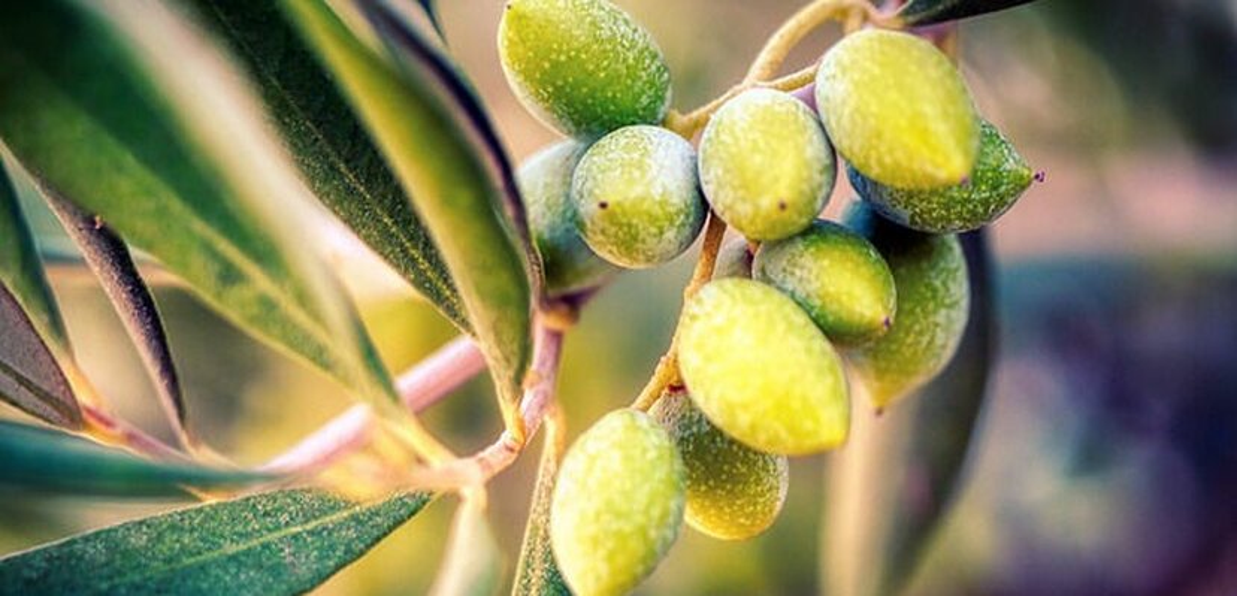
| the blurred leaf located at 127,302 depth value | 25.1 cm |
